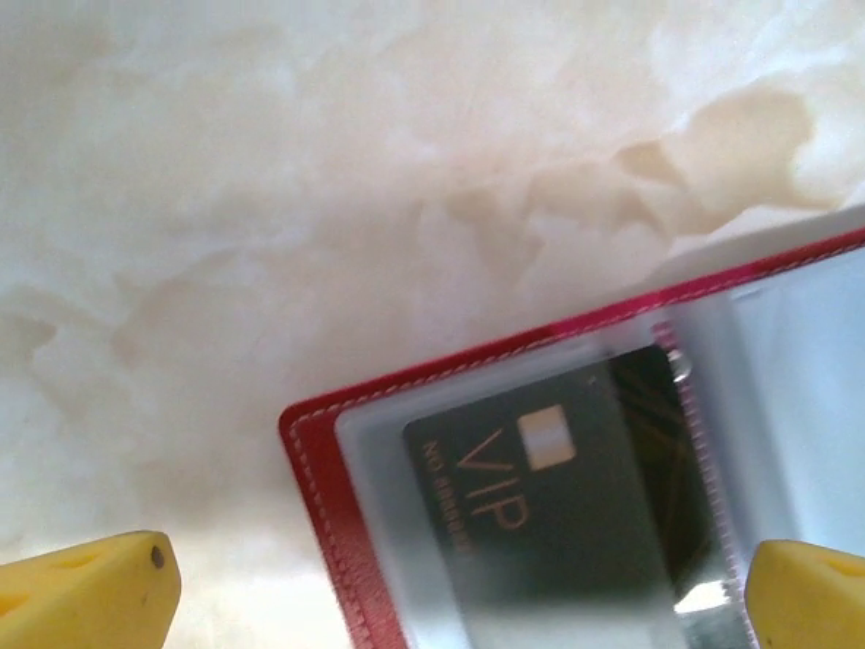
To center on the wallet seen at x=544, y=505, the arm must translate right.
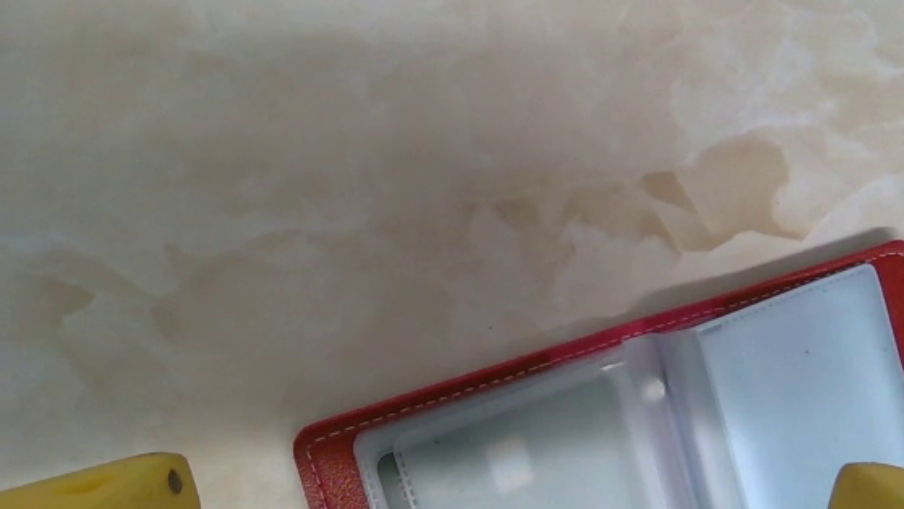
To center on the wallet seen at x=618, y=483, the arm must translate right.
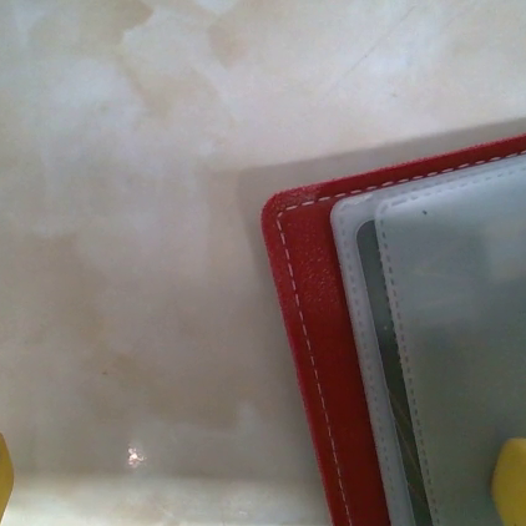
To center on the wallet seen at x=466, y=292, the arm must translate right.
